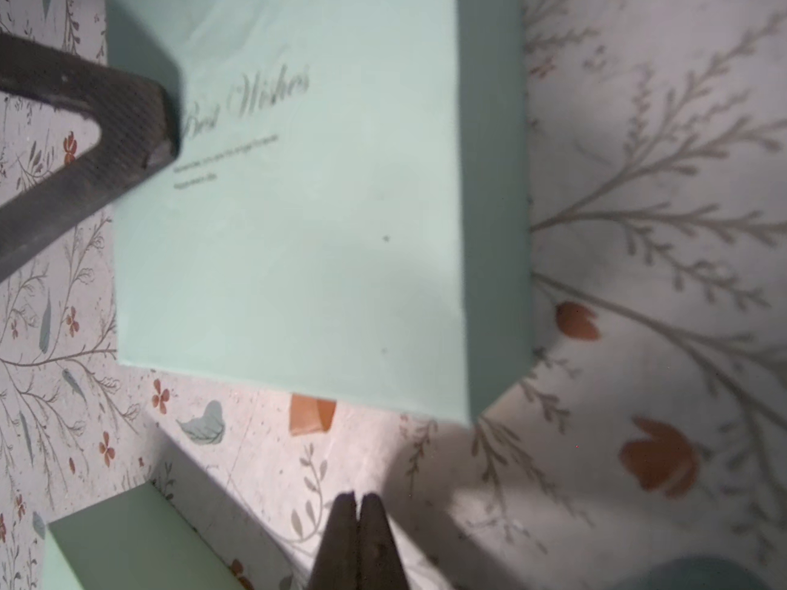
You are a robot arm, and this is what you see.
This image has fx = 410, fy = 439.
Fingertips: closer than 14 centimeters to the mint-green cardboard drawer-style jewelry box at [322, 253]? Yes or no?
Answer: yes
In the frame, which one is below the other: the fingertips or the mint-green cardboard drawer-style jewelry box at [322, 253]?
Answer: the fingertips
